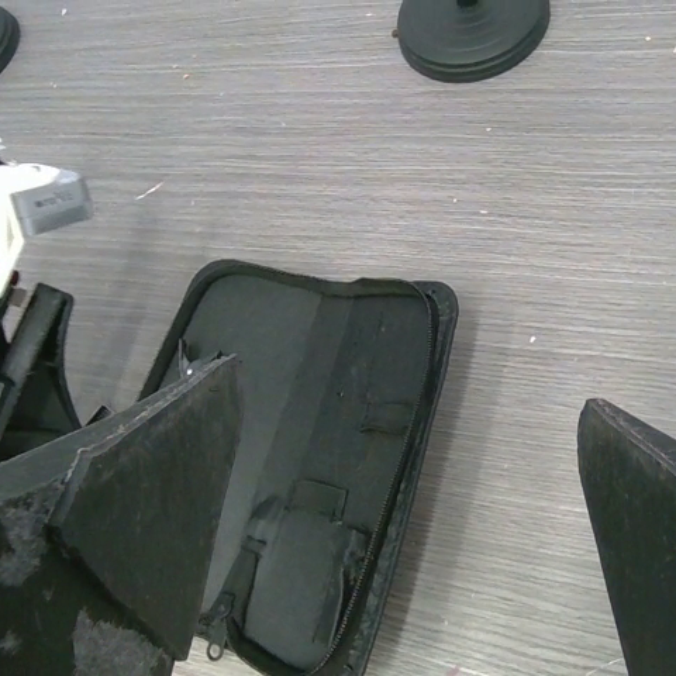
With respect to the gripper tips, the lateral displacement of the black case seen at x=341, y=345 is 4.0 cm left.
The black case seen at x=341, y=345 sits 36.4 cm from the camera.
